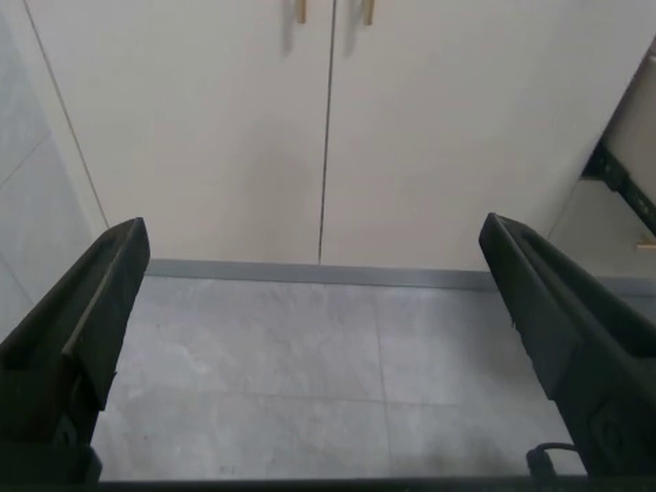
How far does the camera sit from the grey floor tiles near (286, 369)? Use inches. 34 in
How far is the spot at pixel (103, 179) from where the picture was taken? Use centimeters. 77 cm
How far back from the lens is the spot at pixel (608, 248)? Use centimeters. 91 cm
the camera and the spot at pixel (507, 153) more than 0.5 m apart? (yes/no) Yes
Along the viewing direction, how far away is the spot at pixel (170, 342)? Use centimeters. 89 cm
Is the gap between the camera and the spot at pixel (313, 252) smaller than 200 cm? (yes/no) Yes
